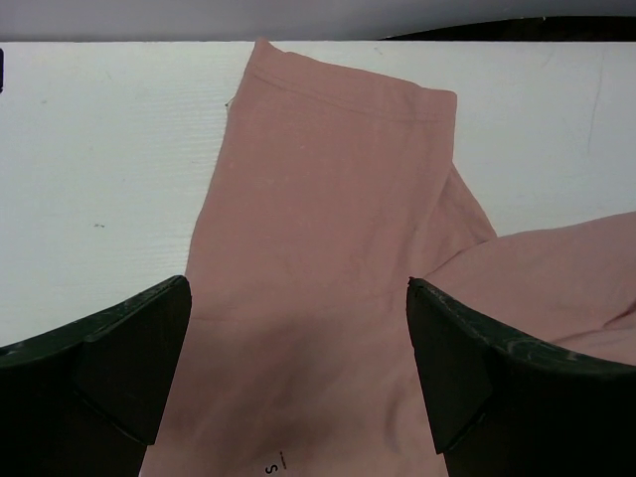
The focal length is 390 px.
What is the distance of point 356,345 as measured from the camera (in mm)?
246

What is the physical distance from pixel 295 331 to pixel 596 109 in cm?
30.0

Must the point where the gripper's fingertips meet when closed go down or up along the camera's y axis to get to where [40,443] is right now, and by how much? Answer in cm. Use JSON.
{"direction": "down", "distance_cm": 2.0}

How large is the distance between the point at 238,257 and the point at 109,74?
0.506 feet

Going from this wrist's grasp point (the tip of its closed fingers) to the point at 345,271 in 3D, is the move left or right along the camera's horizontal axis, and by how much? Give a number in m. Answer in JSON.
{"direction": "right", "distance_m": 0.028}

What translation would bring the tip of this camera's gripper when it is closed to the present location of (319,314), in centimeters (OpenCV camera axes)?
(1.1, 2.9, 9.7)

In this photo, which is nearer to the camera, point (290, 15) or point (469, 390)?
point (469, 390)

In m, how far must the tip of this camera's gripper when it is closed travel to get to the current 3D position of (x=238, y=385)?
0.112

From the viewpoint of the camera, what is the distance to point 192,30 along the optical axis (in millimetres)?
273

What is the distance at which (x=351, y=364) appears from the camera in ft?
0.799

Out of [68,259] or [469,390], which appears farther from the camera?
[68,259]

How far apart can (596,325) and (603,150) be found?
140 millimetres

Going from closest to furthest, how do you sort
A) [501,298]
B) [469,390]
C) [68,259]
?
[469,390]
[68,259]
[501,298]

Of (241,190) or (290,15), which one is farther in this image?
(290,15)

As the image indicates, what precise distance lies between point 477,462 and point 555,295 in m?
0.229

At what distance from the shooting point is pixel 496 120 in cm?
29.7

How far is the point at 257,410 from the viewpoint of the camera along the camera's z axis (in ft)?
0.745

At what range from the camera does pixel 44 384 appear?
0.227ft

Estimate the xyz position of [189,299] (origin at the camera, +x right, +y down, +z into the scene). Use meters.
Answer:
(-0.047, 0.022, 0.150)

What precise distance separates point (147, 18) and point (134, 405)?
0.257 meters

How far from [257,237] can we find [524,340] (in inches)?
7.41

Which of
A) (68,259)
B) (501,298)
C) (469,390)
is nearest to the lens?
(469,390)

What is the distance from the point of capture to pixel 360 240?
260 millimetres

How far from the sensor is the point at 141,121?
259 mm

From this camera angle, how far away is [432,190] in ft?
0.896

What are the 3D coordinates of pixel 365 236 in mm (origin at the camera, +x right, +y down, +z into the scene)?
(36, -4, 261)

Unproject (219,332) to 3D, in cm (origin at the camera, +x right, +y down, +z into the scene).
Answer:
(-5.6, 5.5, 23.8)
